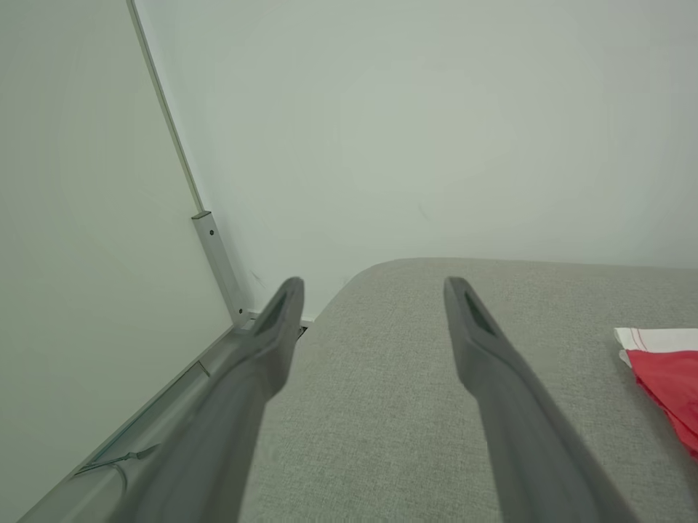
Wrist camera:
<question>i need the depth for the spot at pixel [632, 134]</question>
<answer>Approx. 17.8in.</answer>
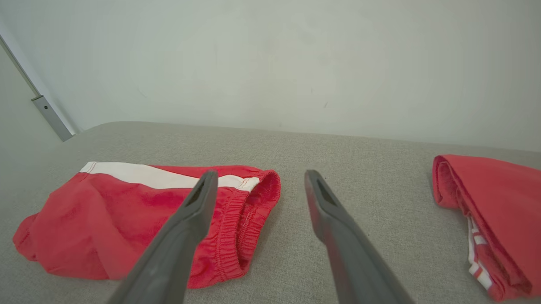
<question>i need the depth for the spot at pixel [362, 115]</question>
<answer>Approx. 19.5in.</answer>
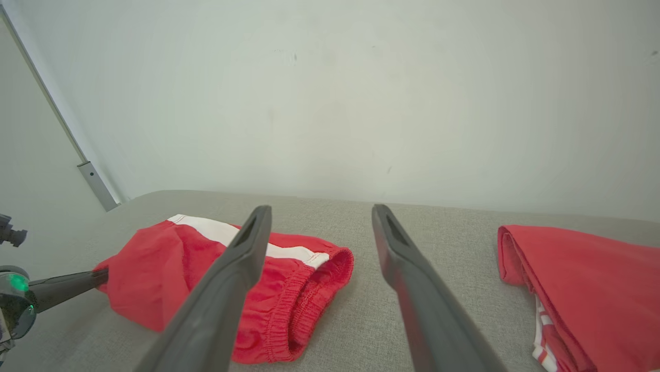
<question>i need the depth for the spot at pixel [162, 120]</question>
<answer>Approx. 27.4in.</answer>
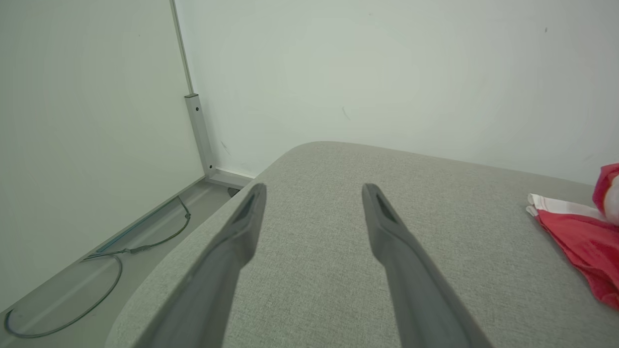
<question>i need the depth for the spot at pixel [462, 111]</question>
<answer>Approx. 21.3in.</answer>
